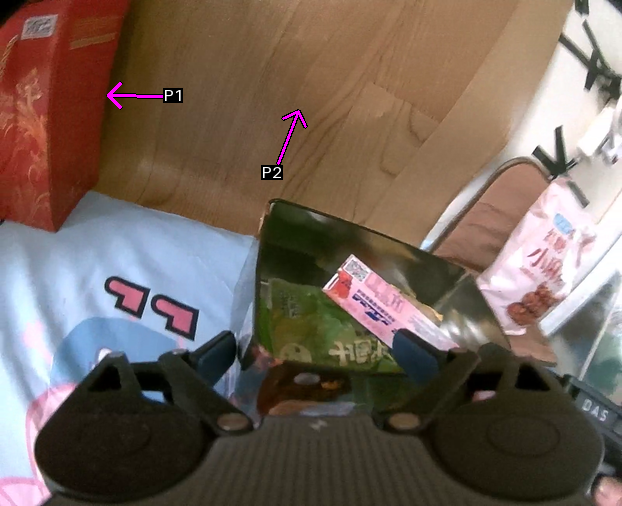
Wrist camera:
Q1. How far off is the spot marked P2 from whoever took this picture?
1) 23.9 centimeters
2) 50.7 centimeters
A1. 1) 23.9 centimeters

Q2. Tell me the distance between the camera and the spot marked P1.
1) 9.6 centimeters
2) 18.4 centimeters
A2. 2) 18.4 centimeters

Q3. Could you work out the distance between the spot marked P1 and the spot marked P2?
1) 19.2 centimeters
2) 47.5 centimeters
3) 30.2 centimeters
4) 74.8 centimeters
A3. 1) 19.2 centimeters

